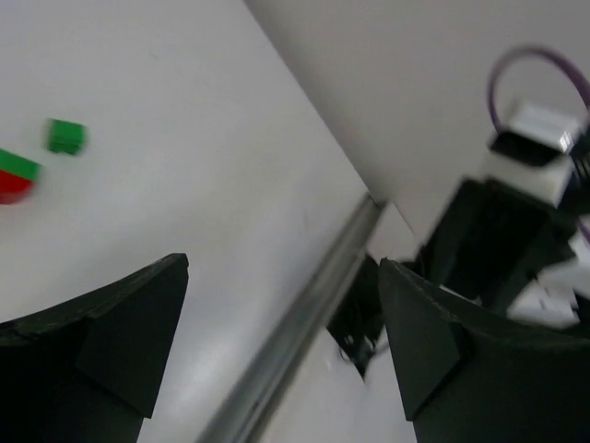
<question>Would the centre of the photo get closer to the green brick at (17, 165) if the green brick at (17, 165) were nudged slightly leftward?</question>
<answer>no</answer>
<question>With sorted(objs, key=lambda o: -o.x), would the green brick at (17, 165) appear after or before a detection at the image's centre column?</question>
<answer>after</answer>
